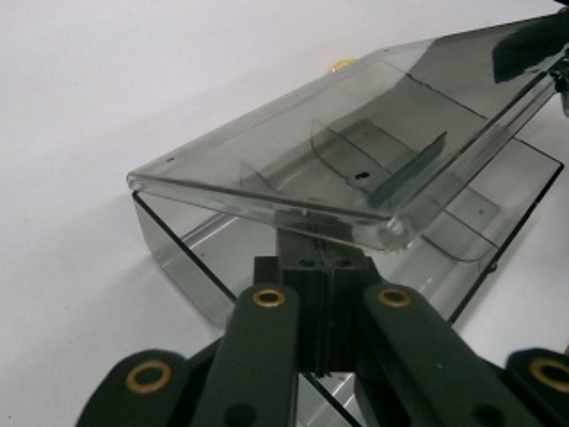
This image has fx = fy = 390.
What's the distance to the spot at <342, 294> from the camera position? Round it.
Maybe 8 cm.
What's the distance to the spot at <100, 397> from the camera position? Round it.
Maybe 5 cm.
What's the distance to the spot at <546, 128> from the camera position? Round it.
Maybe 31 cm.
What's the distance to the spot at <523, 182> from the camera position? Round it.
Maybe 24 cm.
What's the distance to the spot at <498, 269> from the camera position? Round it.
Maybe 22 cm.
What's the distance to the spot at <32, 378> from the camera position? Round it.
Maybe 15 cm.
